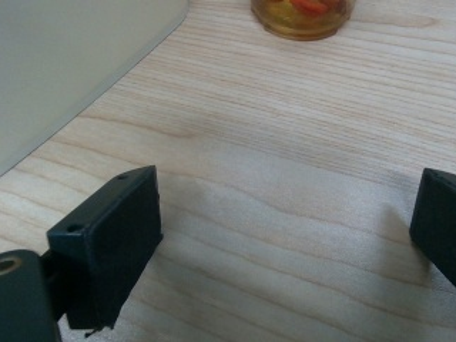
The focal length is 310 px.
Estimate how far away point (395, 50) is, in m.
0.14
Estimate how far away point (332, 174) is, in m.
0.11
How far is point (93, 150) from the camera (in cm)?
11.6
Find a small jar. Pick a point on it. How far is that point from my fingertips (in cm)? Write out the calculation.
Where the fingertips would meet: pixel (279, 188), depth ≈ 11.2 cm
Small jar: pixel (298, 19), depth ≈ 13.4 cm
Ahead = object depth − fingertip depth = 13.4 − 11.2 = 2.2 cm
Right of the fingertips ≈ 1.0 cm
Down from the fingertips ≈ -7.2 cm
Straight-line distance = √(ahead² + right² + down²) = √(2.2² + 1.0² + (-7.2)²) = 7.6 cm
